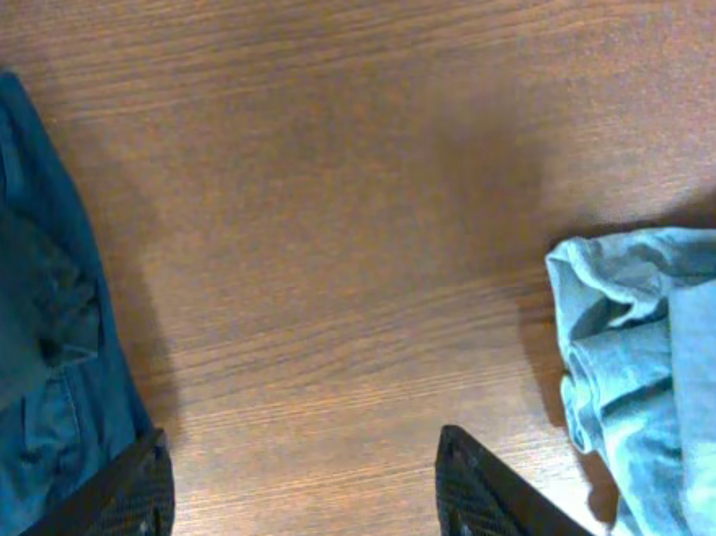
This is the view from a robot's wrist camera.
Question: What depth does the camera see the spot at pixel <105, 106> at in inches? Tell me briefly.
Answer: It's 11.0in away.

Question: For this image, is the spot at pixel <477, 233> less than 19in away from the camera?
Answer: Yes

Question: Note to self: check how much farther the spot at pixel <525, 398> is from the camera than the spot at pixel <49, 344>. Report lengths in inches. Tell me briefly.
Answer: Something like 3.0in.

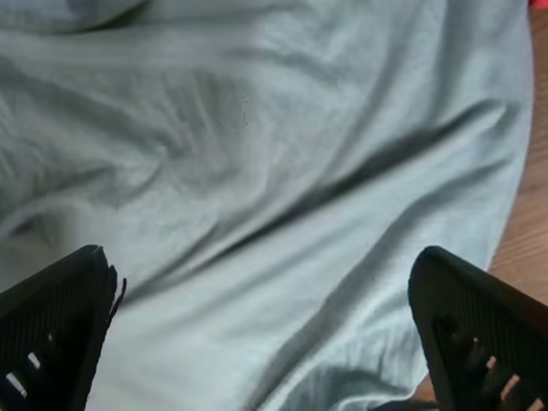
Question: What depth does the camera see the spot at pixel <469, 280> at in inches? Tell me briefly.
Answer: It's 3.2in away.

Question: For this image, is the spot at pixel <3, 311> less than 4in away from the camera?
Answer: Yes

Question: Note to self: check how much farther the spot at pixel <404, 389> is from the camera than the spot at pixel <460, 115>. Report lengths in inches. Tell me briefly.
Answer: Something like 1.8in.

